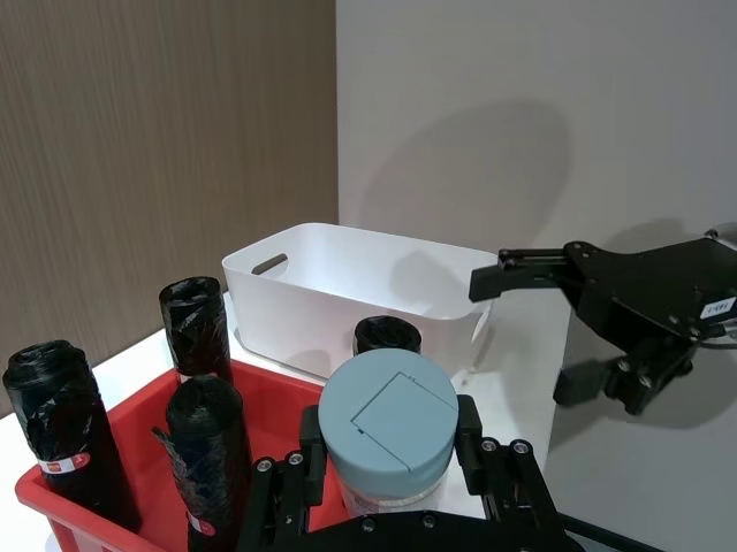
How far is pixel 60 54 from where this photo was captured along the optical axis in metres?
0.436

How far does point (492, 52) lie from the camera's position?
0.740 metres

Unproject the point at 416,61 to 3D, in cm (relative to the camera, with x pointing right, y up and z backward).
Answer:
(8.1, 37.2, -79.9)

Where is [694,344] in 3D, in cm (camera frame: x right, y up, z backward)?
(14.0, -3.2, -19.4)

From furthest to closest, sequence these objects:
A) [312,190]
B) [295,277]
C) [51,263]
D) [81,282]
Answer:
[312,190]
[295,277]
[81,282]
[51,263]

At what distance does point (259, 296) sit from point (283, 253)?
144 millimetres

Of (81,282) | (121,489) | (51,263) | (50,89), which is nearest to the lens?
(121,489)

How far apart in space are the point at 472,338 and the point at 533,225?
16.35 inches

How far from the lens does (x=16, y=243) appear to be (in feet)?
1.416

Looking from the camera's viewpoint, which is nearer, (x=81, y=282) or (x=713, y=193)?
(x=81, y=282)

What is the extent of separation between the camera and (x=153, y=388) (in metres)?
0.376

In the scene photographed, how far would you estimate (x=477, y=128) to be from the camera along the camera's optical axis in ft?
2.600

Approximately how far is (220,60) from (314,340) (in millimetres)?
411

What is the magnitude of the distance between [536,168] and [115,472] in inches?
28.52

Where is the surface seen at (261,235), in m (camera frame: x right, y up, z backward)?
(-0.183, 0.061, -0.765)

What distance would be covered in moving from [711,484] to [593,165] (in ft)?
2.144

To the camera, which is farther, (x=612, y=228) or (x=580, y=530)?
(x=580, y=530)

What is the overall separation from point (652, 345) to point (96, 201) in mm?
531

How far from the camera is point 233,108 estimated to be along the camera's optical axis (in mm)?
653

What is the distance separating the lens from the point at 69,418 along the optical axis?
267mm

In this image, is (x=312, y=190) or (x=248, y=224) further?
(x=312, y=190)

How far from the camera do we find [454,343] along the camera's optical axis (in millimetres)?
429

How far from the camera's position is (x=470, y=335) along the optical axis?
45.0cm
